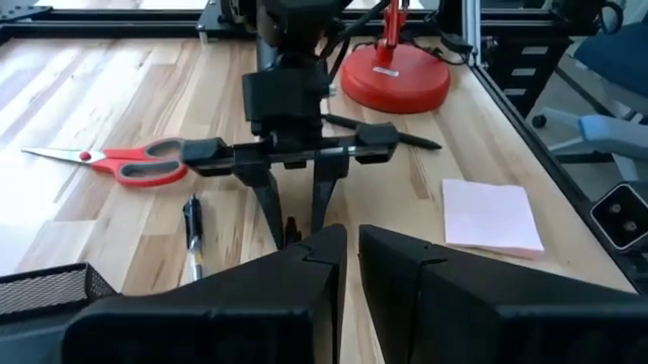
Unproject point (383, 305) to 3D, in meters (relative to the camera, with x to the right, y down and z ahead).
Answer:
(0.015, 0.031, 0.083)

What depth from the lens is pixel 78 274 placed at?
8.36 inches

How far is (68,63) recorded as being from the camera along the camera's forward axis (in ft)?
1.62

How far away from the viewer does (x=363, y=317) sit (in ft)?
0.81

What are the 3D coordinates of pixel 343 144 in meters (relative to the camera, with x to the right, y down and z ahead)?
(0.015, -0.035, 0.286)

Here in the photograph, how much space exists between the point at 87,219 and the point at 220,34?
14.92 inches

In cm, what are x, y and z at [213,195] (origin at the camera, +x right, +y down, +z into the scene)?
(-11.2, 1.1, 32.5)

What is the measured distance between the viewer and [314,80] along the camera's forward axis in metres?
0.27

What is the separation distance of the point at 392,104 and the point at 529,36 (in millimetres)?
377

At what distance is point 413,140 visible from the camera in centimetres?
38.1

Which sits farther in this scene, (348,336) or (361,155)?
(361,155)

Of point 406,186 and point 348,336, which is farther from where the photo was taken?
point 406,186

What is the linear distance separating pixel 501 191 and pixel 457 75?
0.25 m

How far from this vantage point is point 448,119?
0.42 meters

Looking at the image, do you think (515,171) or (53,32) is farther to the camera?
(53,32)

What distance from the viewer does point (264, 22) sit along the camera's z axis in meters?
0.26

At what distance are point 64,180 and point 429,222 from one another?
0.37 m

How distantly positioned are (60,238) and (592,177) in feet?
6.31

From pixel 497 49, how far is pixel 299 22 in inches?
20.69

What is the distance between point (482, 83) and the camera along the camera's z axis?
48.2 cm

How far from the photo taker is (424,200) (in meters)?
0.33

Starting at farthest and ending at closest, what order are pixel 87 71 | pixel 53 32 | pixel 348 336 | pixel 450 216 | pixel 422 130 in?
pixel 53 32 > pixel 87 71 > pixel 422 130 > pixel 450 216 > pixel 348 336

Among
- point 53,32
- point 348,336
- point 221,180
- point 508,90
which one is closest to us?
point 348,336
